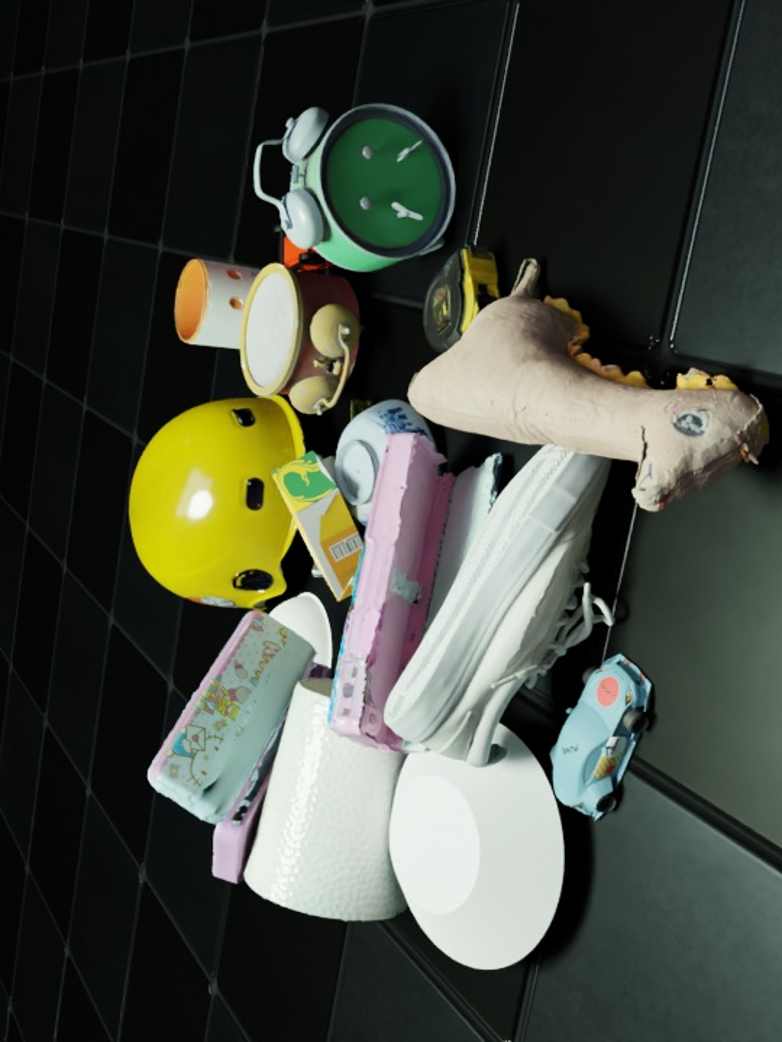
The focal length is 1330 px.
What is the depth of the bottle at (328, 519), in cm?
120.1
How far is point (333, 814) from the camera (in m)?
0.990
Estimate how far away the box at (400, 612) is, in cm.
97.0
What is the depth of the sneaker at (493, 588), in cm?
88.1
